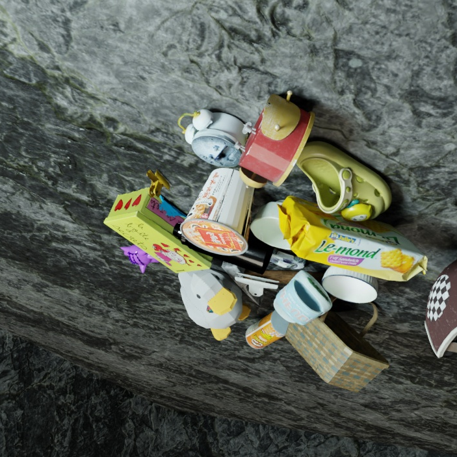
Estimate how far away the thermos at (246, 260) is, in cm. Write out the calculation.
Edges: (174, 226), (270, 258)
Actual size across the line of sight ≈ 20.6 cm
Size in the image = √((270 − 174)² + (258 − 226)²) = 101 px
Focal length ≈ 600 px
Depth = focal length × actual size ÷ size in the image = 600 × 20.6 ÷ 101 = 122.4 cm
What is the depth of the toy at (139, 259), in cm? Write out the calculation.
Edges: (120, 247), (145, 271)
Actual size across the line of sight ≈ 8.4 cm
Size in the image = √((145 − 120)² + (271 − 247)²) = 35 px
Depth = focal length × actual size ÷ size in the image = 600 × 8.4 ÷ 35 = 144.0 cm
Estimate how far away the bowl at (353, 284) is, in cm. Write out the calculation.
Edges: (321, 279), (377, 294)
Actual size across the line of sight ≈ 12.1 cm
Size in the image = √((377 − 321)² + (294 − 279)²) = 58 px
Depth = focal length × actual size ÷ size in the image = 600 × 12.1 ÷ 58 = 125.2 cm
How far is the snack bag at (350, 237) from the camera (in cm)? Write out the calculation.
Edges: (279, 221), (426, 265)
Actual size across the line of sight ≈ 25.8 cm
Size in the image = √((426 − 279)² + (265 − 221)²) = 153 px
Depth = focal length × actual size ÷ size in the image = 600 × 25.8 ÷ 153 = 101.2 cm
